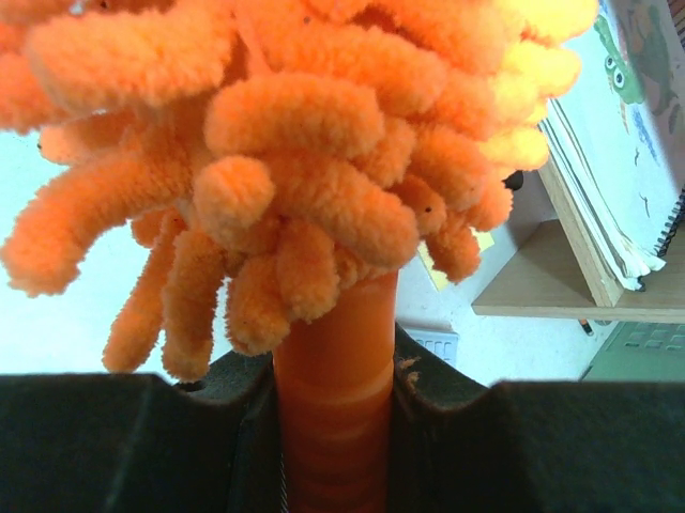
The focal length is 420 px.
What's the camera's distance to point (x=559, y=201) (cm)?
Approx. 26.3 centimeters.
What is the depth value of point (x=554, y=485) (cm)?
Approx. 3.0 centimeters.
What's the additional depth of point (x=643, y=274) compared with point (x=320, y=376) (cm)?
Approx. 18.6 centimeters.
